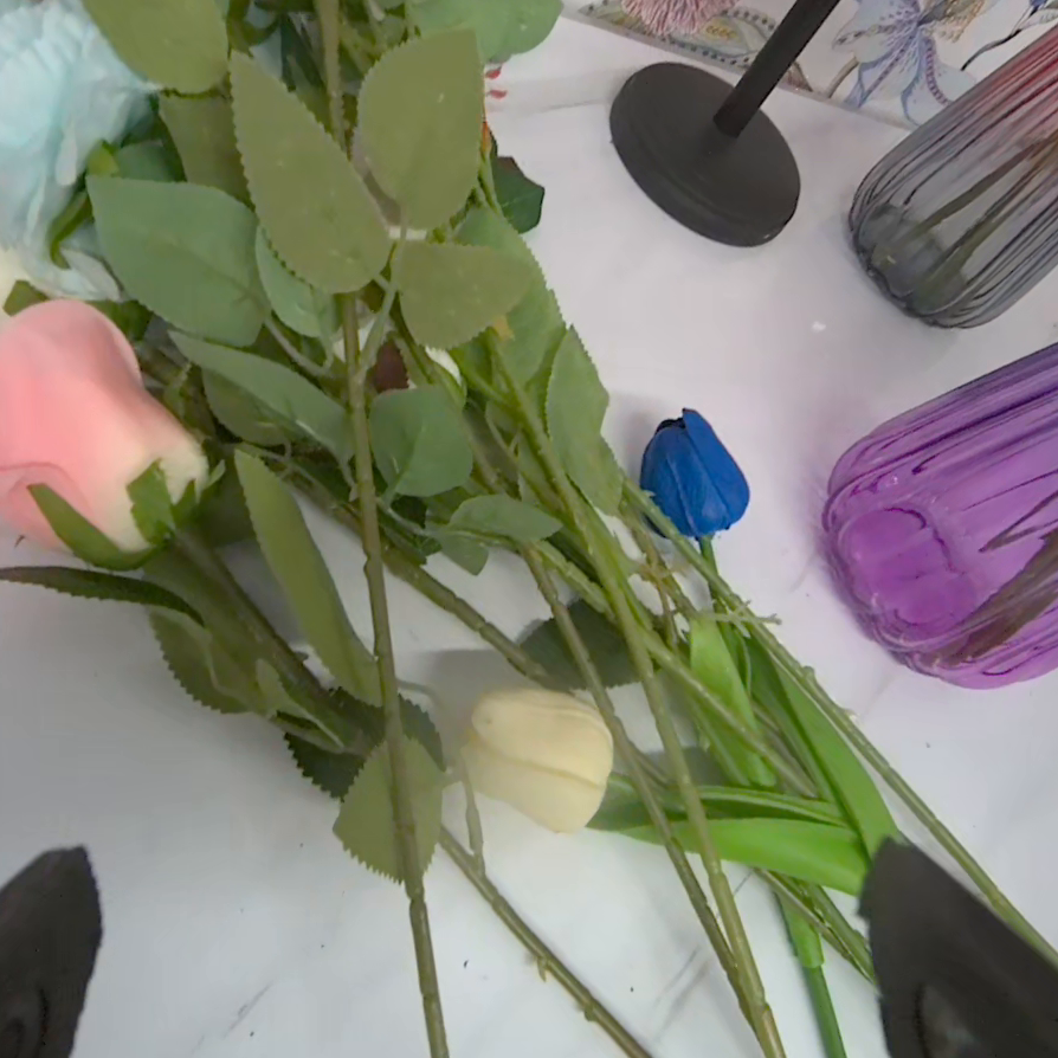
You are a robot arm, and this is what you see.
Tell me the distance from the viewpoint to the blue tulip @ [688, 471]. The blue tulip @ [688, 471] sits about 0.280 metres away.
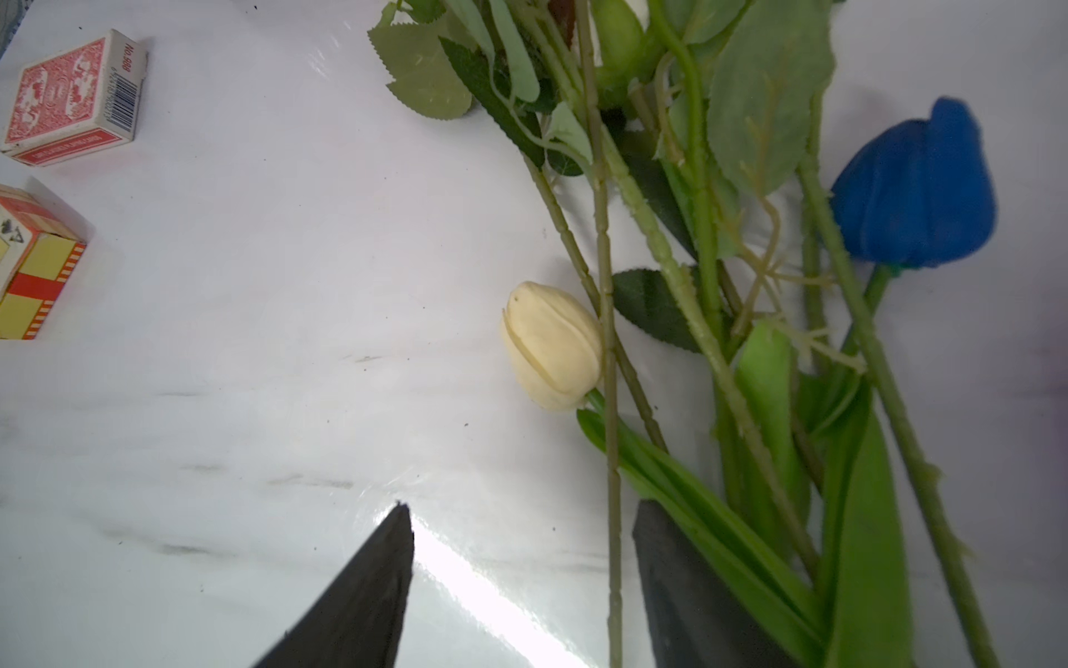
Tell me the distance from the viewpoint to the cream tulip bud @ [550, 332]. The cream tulip bud @ [550, 332] sits about 0.120 metres away.
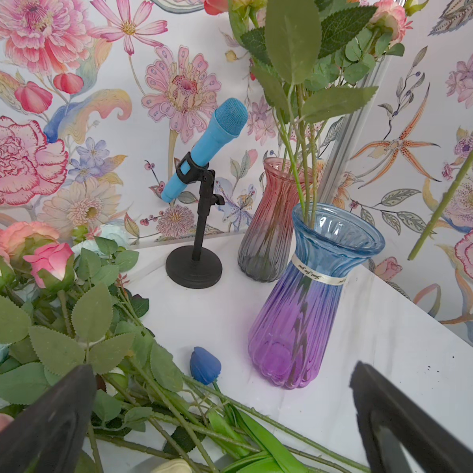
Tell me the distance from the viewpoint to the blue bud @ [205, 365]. The blue bud @ [205, 365] sits about 0.328 metres away.
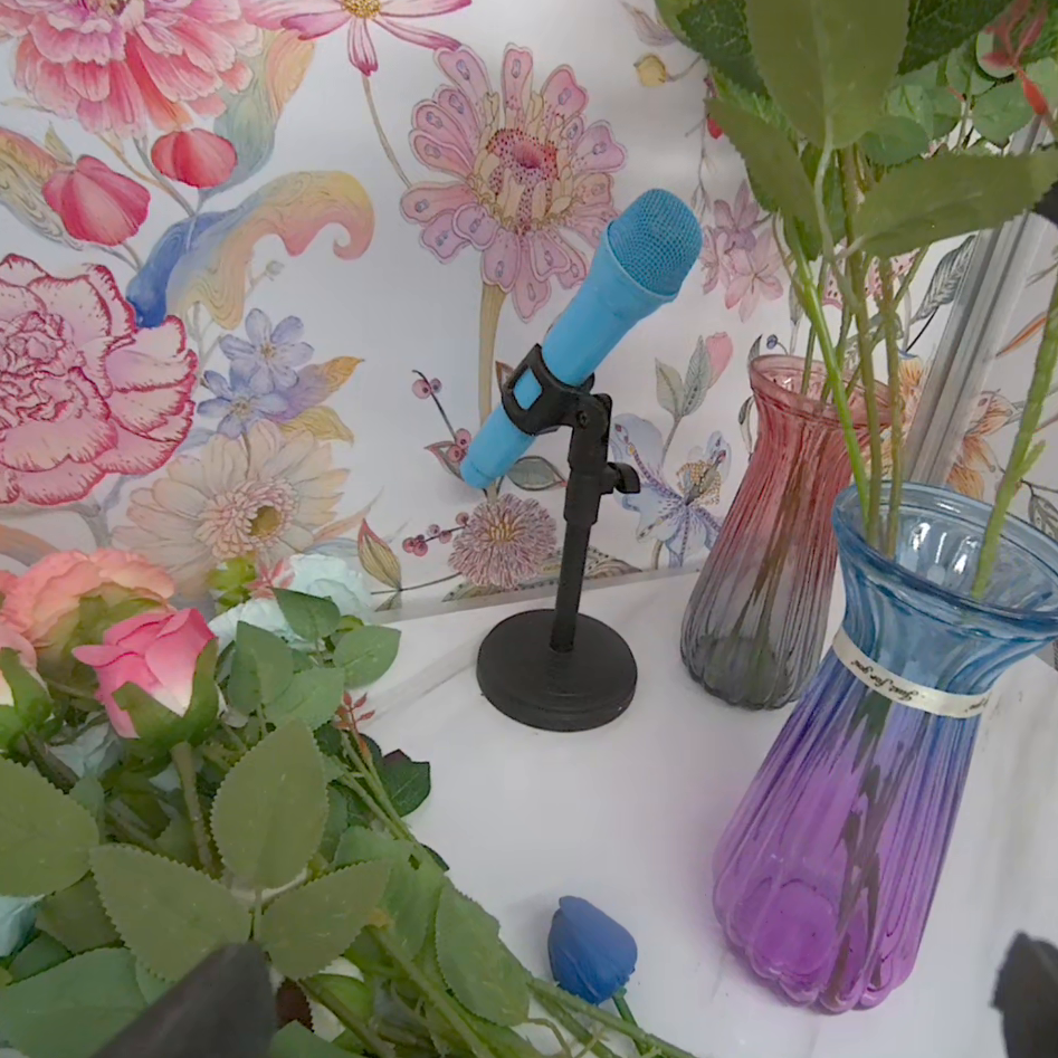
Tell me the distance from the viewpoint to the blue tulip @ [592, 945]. The blue tulip @ [592, 945] sits about 0.329 metres away.
